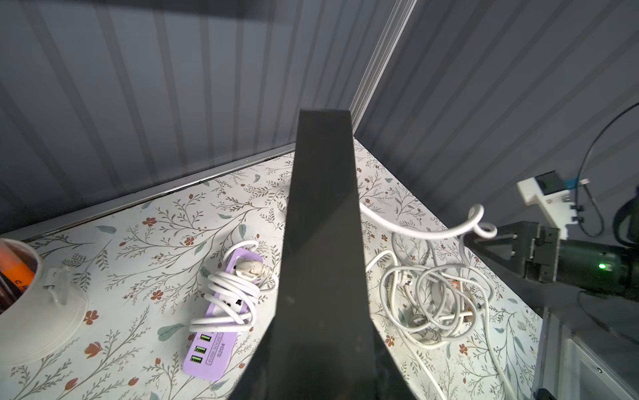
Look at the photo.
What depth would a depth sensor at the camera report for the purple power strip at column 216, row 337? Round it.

29 centimeters

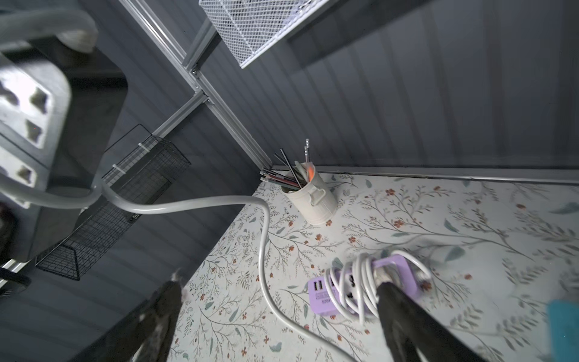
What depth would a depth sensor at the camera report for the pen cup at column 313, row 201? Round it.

44 centimeters

